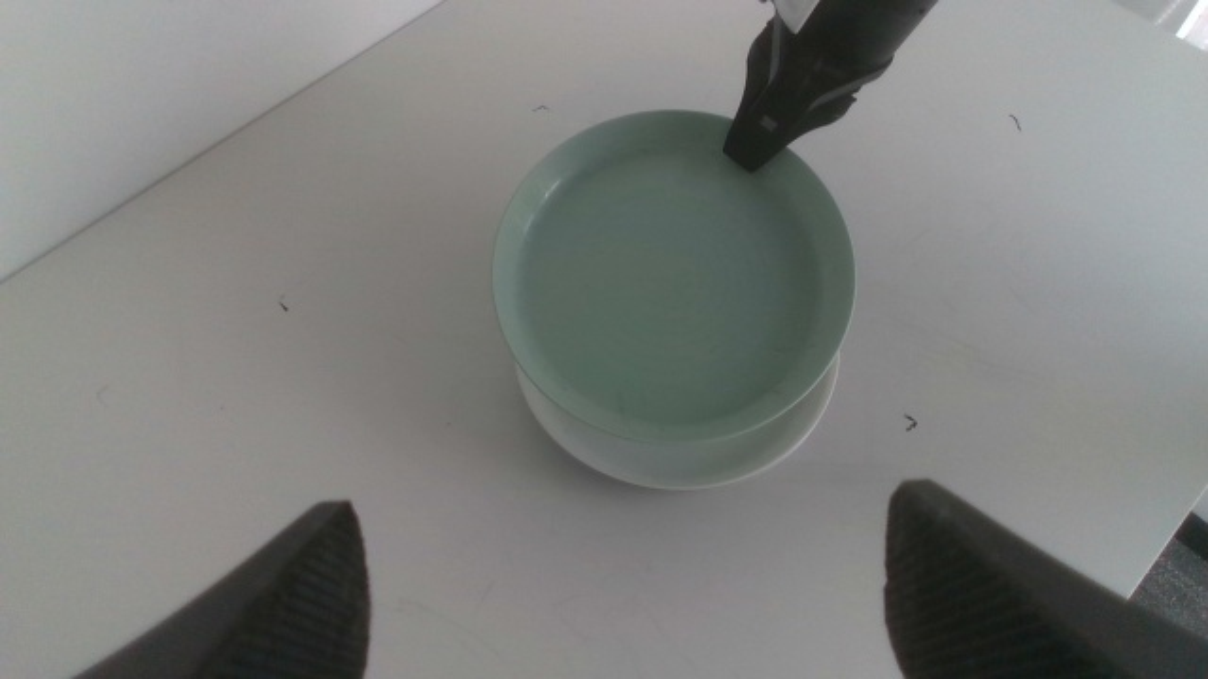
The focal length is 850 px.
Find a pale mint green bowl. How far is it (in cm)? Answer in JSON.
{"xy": [672, 283], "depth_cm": 44.4}
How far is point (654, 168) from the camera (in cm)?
46.7
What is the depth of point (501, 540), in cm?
46.1
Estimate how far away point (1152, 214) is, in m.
0.56
